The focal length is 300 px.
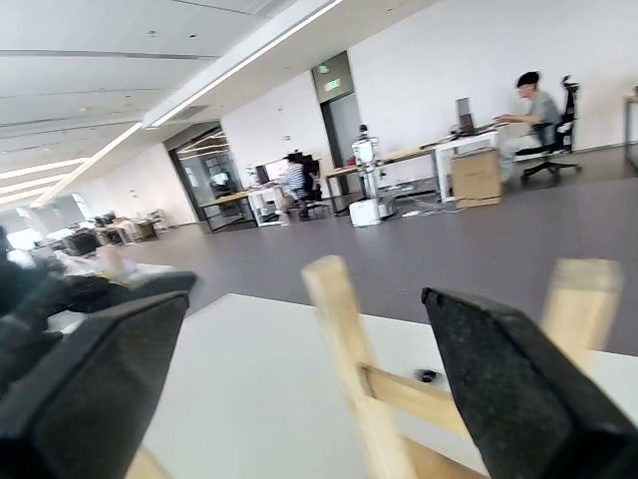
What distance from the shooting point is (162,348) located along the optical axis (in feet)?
0.281

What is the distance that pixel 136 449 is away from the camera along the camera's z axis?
0.073 metres

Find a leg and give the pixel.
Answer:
(348, 348)

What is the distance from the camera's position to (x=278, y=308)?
69.5cm

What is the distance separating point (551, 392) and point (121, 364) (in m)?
0.085

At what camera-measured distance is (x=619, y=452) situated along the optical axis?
0.144 feet

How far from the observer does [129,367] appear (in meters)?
0.069

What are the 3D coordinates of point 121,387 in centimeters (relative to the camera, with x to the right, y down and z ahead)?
(-4.2, 2.6, 6.6)

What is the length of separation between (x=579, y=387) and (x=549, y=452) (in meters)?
0.013

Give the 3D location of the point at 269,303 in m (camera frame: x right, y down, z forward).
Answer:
(-0.106, 0.091, 0.729)

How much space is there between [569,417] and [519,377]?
11mm

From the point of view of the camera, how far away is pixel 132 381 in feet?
0.231

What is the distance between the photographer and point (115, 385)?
0.211 feet

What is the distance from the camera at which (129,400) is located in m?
0.069
